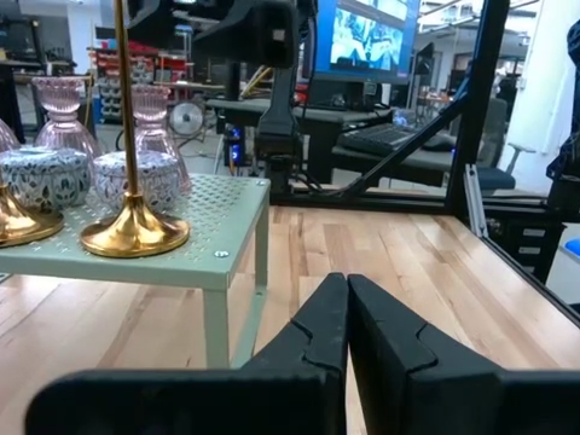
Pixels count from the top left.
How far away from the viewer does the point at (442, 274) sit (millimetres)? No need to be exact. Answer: It's about 485 mm away.
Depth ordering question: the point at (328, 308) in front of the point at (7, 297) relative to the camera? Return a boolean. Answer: true
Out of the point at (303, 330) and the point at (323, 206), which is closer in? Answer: The point at (303, 330) is closer to the camera.
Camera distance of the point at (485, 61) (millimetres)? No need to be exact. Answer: Around 669 mm.
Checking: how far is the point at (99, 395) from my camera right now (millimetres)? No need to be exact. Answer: 36 mm.
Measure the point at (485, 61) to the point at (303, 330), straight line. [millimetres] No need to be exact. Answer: Around 748 mm.
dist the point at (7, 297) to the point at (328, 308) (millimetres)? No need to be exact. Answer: I get 435 mm.
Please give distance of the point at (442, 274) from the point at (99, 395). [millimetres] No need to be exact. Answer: 500 mm
